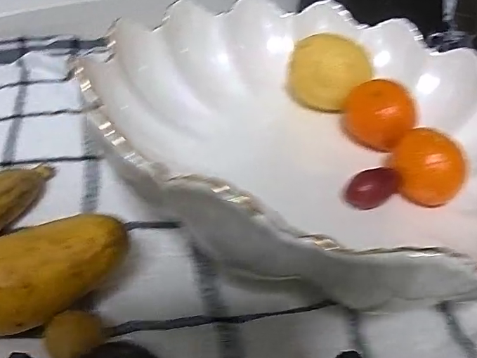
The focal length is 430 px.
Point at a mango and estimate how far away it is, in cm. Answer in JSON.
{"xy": [36, 282], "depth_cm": 14.5}
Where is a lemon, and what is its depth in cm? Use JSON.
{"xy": [331, 69], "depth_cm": 25.6}
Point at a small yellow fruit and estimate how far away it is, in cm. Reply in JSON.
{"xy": [74, 337], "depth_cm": 15.0}
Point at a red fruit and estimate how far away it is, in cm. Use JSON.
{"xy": [371, 187], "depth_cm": 20.7}
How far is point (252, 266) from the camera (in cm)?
15.3
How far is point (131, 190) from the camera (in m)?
0.24
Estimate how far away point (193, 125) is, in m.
0.27
